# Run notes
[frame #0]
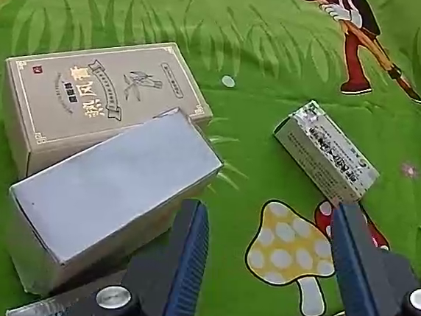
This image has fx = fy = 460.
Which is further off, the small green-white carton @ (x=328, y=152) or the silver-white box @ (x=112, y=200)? The more distant is the small green-white carton.
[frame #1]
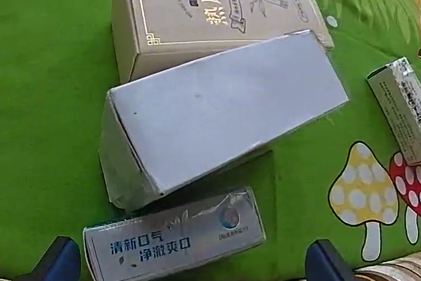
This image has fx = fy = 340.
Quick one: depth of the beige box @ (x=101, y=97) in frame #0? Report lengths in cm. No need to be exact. Depth: 20 cm.
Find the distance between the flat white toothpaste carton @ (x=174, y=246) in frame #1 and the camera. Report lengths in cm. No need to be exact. The camera is 12 cm from the flat white toothpaste carton @ (x=174, y=246) in frame #1.
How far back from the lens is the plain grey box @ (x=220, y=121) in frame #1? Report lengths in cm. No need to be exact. Looks like 10 cm.
